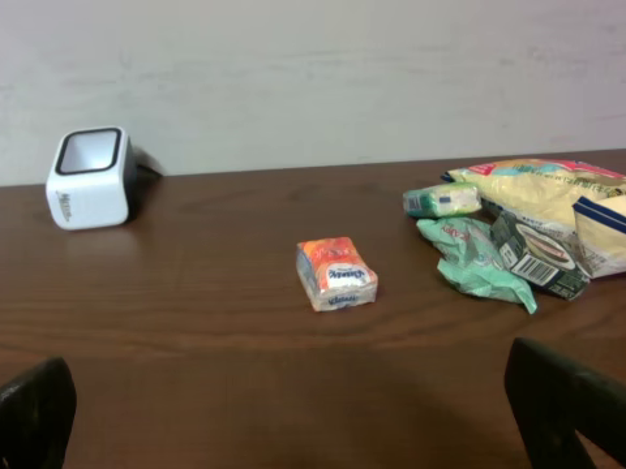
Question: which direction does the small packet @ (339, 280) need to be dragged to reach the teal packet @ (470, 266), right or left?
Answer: right

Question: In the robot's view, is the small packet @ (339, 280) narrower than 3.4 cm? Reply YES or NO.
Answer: NO

